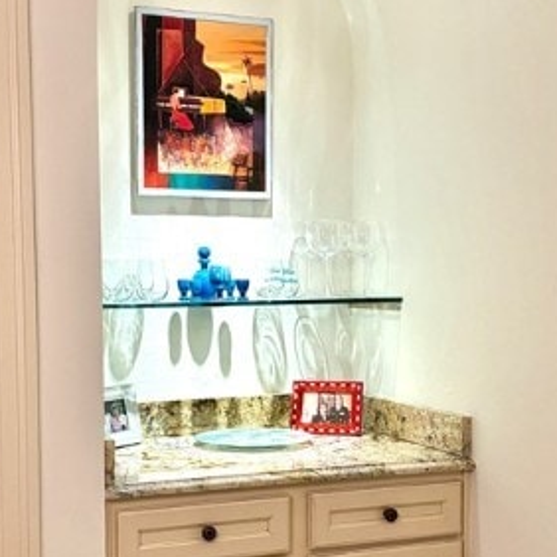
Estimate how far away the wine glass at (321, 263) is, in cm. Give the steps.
Edge pixels: (322, 220), (322, 296)
True size ≈ 21.7 cm
Size in pixels = 296 − 220 = 76 px
Focal length ≈ 1120 px
Distance = focal length × true size ÷ size in pixels = 1120 × 21.7 ÷ 76 = 319.8 cm
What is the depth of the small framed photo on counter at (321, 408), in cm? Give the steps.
Edge pixels: (290, 408), (364, 408)
True size ≈ 20.4 cm
Size in pixels = 364 − 290 = 74 px
Distance = focal length × true size ÷ size in pixels = 1120 × 20.4 ÷ 74 = 308.8 cm
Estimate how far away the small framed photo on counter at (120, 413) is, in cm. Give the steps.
Edge pixels: (119, 385), (124, 447)
True size ≈ 16.3 cm
Size in pixels = √((124 − 119)² + (447 − 385)²) = 62 px
Distance = focal length × true size ÷ size in pixels = 1120 × 16.3 ÷ 62 = 294.5 cm
